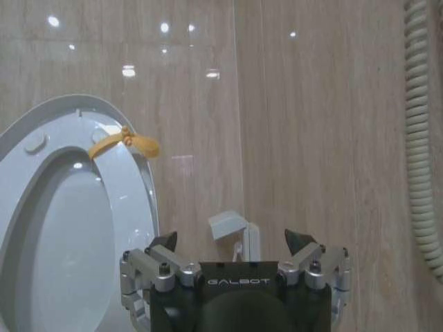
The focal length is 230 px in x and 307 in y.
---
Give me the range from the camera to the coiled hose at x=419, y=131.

It's about 0.269 metres away.

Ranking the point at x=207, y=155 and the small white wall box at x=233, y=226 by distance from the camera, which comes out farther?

That would be the point at x=207, y=155.

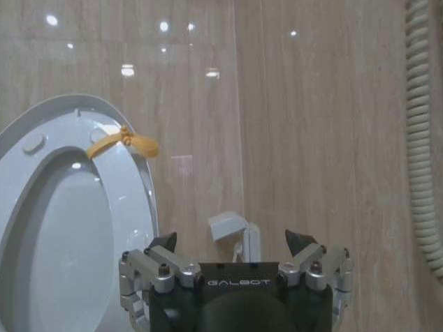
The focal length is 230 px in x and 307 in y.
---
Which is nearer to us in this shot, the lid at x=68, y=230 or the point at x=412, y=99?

The point at x=412, y=99.

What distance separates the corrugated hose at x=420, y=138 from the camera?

Looks like 0.267 metres.

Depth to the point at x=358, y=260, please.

It's roughly 0.360 metres from the lens.

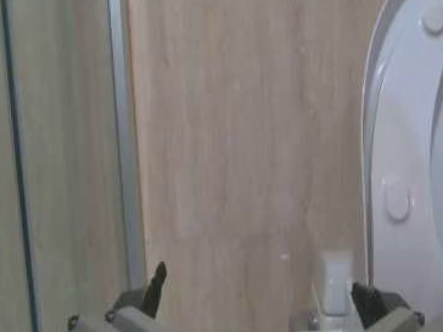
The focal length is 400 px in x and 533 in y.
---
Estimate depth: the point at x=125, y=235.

Maybe 0.852 metres.

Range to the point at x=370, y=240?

Somewhere near 0.496 metres.

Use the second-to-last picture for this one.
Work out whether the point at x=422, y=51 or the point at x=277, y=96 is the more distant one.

The point at x=277, y=96, by depth.

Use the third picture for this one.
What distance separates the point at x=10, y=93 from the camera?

Roughly 0.462 metres.

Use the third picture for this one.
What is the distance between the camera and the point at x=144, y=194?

The point at x=144, y=194 sits about 0.856 metres away.

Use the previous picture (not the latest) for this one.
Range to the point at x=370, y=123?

Close to 0.336 metres.

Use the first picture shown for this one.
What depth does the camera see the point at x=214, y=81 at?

I'd say 0.875 metres.

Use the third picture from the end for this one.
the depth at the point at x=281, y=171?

I'd estimate 0.606 metres.

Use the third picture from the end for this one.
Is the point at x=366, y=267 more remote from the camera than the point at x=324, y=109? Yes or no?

no

